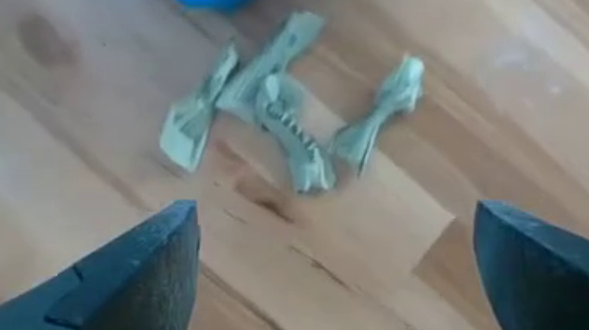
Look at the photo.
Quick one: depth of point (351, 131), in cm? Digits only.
23.5
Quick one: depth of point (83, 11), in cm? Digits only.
24.7
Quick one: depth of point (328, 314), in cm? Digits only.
23.7
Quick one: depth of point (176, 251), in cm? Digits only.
8.9
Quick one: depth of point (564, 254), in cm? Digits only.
7.9
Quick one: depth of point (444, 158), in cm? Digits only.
24.0
